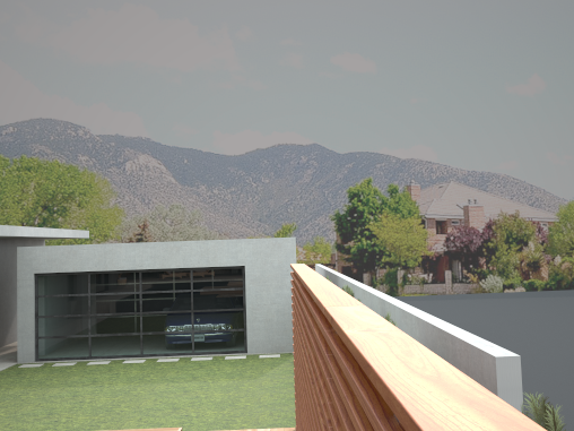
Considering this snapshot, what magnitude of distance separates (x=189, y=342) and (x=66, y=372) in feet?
11.5

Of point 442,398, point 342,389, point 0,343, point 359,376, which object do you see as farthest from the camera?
point 0,343

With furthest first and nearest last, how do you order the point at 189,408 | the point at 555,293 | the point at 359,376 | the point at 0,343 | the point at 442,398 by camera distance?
the point at 555,293 > the point at 0,343 > the point at 189,408 > the point at 359,376 > the point at 442,398

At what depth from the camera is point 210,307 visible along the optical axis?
24799 mm

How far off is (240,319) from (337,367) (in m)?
21.6

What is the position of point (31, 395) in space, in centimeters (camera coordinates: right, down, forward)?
(-470, 329, 1882)

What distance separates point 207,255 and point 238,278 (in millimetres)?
979

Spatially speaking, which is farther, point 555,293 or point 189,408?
point 555,293

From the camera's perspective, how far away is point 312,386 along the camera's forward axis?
532 cm

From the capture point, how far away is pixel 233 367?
22.1 m

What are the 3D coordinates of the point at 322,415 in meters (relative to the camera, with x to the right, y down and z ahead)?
(0.16, 0.86, 4.42)

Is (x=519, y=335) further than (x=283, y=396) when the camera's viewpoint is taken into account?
Yes

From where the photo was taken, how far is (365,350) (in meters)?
2.20

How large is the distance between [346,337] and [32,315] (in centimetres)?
2301

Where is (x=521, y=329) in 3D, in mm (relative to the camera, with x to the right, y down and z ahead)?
(7770, 3766, 33370)

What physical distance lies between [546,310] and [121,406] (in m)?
27.6

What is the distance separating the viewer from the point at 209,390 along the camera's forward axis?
1849cm

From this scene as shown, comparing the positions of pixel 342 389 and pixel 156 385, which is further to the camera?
pixel 156 385

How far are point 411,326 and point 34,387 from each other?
34.7ft

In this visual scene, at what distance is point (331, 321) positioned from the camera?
10.6 feet

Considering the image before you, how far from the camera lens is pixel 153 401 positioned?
17492 millimetres

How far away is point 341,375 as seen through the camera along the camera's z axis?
311 centimetres

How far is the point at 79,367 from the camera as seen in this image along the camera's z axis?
23307 millimetres
